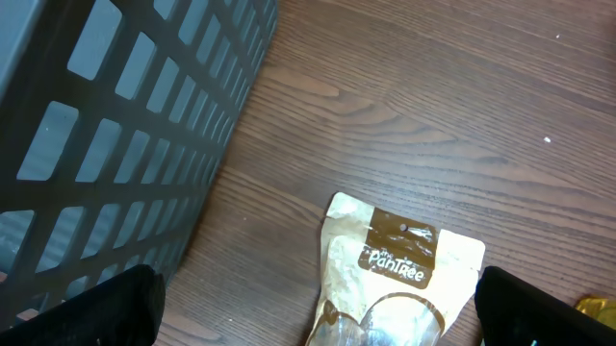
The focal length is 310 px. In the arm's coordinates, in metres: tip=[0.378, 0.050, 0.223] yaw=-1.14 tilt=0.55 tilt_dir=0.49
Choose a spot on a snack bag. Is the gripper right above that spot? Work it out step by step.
Snack bag: at (403, 264)
Spot straight below the gripper: (315, 228)
Gap right in the picture ≈ 0.084 m
Gap up in the picture ≈ -0.033 m
Picture right, in the arm's axes = (cos(yaw), sin(yaw)) = (cos(-1.14), sin(-1.14)) = (0.418, -0.909)
Picture up, in the arm's axes = (-sin(yaw), cos(yaw)) = (0.909, 0.418)
Move = gap right × picture right + gap up × picture up = 0.084 × (0.418, -0.909) + (-0.033) × (0.909, 0.418) = (0.005, -0.090) m
Goal = tip + move = (0.378, 0.050) + (0.005, -0.090) = (0.383, -0.040) m
Distance to move = √(0.005² + (-0.090)²) = 0.090 m
Lined up (within 0.02 m)? 0.090 ≥ 0.02, so no
